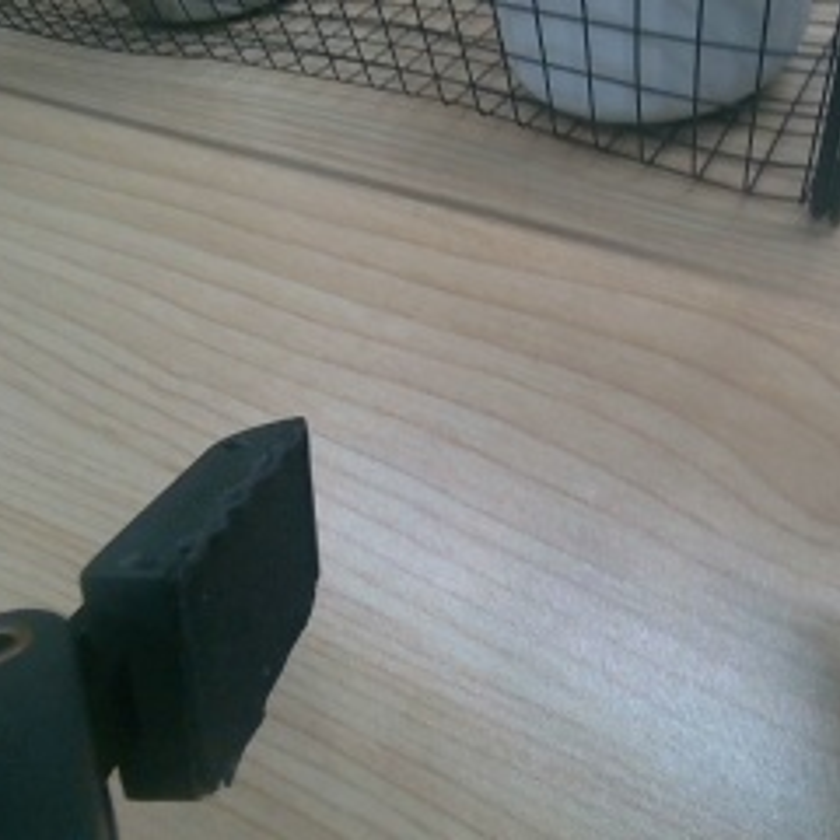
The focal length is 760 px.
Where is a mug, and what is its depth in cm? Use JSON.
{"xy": [649, 43], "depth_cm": 17.7}
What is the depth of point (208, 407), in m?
0.165
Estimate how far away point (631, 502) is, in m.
0.137
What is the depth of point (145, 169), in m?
0.229
